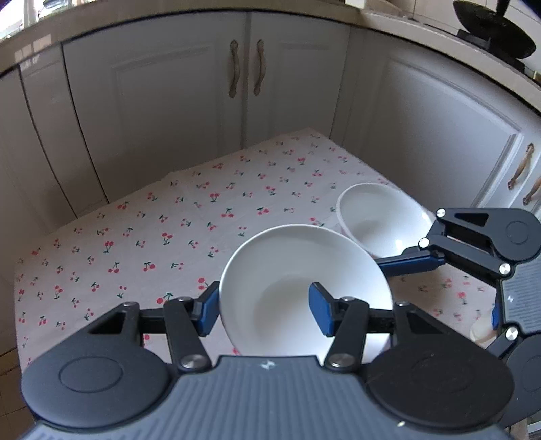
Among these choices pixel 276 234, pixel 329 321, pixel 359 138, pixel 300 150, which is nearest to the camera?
pixel 329 321

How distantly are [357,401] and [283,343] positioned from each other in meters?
0.13

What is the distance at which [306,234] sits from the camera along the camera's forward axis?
0.19 m

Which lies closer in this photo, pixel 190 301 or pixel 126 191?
pixel 190 301

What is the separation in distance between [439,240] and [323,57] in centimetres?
68.1

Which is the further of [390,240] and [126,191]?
[126,191]

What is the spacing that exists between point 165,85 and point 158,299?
41.7 centimetres

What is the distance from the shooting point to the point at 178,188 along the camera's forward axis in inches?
12.67

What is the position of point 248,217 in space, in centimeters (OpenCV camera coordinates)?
(-2.4, -1.3, 30.2)

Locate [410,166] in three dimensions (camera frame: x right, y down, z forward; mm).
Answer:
(438, -189, 674)

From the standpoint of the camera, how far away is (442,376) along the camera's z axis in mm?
43

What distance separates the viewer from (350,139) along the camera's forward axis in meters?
0.82

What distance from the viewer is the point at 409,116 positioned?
1.960 ft

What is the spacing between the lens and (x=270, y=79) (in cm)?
55.7

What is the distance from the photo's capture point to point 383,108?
2.148ft

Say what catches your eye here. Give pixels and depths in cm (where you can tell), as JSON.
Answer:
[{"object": "dark pan", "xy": [493, 30]}, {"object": "white bowl", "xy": [298, 284], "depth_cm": 18.6}, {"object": "cherry-print cloth", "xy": [168, 230], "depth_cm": 28.0}]

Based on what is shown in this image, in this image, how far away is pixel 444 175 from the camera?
1.931 feet

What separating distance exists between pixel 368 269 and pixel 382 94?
0.69 metres
